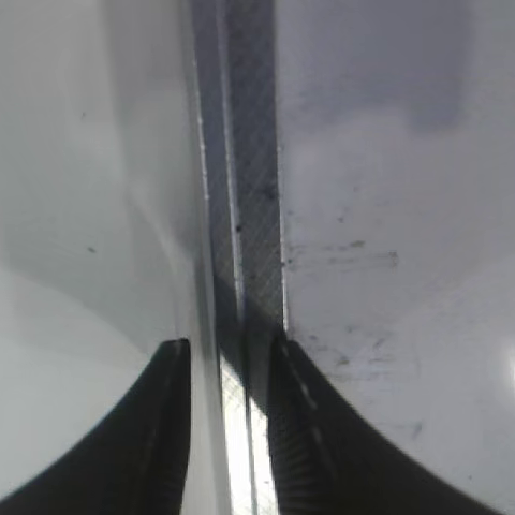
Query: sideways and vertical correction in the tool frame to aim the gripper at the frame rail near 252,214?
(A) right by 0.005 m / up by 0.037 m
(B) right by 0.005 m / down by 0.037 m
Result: (A) right by 0.005 m / up by 0.037 m
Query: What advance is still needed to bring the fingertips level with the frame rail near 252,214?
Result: 0.008 m
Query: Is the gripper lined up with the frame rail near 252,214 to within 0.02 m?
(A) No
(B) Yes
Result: (A) No
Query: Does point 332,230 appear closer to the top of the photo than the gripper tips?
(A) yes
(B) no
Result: (A) yes
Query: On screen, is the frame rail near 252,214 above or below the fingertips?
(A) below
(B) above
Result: (B) above
